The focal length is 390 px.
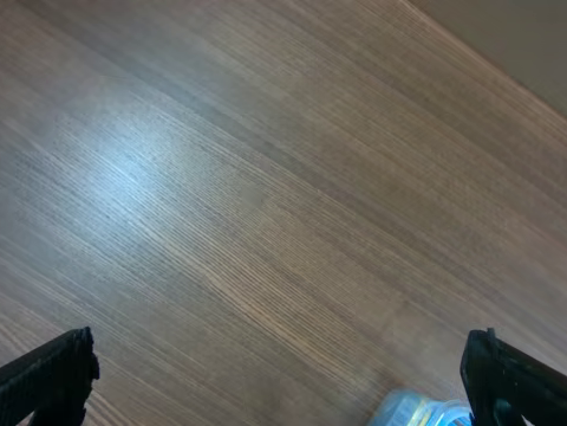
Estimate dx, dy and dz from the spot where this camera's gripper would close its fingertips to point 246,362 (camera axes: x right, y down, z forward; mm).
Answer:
(-31, 97, 241)

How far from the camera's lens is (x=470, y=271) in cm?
38.5

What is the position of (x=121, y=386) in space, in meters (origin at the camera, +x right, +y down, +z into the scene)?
(-0.136, 0.145, 0.318)

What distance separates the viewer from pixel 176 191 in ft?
1.183

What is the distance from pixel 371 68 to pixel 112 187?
29.6cm

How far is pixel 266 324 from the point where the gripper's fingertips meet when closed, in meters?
0.260

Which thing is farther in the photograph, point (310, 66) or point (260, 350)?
point (310, 66)

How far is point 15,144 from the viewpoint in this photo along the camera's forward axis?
13.74 inches

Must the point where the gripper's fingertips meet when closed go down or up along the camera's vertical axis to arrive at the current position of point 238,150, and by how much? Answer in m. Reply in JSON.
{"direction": "up", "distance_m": 0.095}

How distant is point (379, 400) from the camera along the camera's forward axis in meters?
0.345

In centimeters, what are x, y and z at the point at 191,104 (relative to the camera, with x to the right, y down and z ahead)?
(-9.1, -10.8, 38.2)

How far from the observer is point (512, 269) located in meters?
0.392

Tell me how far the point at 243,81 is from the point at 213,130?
6.4 centimetres

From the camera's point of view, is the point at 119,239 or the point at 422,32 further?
the point at 422,32

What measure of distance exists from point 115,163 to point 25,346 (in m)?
0.172

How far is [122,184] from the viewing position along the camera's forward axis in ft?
1.165

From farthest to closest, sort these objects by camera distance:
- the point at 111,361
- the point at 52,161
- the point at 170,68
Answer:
the point at 170,68
the point at 52,161
the point at 111,361

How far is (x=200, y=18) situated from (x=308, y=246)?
26.6cm

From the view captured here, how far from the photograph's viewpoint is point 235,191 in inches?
14.53

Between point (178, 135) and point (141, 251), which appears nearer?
point (141, 251)

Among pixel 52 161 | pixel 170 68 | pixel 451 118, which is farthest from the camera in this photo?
pixel 451 118

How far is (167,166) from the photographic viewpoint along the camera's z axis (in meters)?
0.365

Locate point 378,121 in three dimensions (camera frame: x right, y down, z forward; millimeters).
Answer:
(101, -97, 407)

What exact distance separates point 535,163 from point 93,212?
18.15 inches

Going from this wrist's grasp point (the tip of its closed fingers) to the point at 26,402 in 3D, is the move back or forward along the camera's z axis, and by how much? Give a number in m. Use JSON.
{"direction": "back", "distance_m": 0.024}

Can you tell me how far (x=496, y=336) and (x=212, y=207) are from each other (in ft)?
0.998

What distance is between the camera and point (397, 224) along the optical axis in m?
0.385
